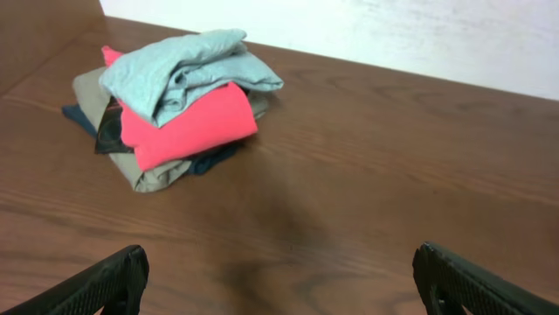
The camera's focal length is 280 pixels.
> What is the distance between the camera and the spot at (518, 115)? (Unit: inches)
~25.6 in
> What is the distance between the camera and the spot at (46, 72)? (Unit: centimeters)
~57.4 cm
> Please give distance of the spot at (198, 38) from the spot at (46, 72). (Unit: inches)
~16.3 in
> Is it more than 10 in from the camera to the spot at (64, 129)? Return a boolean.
True
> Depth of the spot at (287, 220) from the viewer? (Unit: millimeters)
~426 mm
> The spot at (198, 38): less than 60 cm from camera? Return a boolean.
True
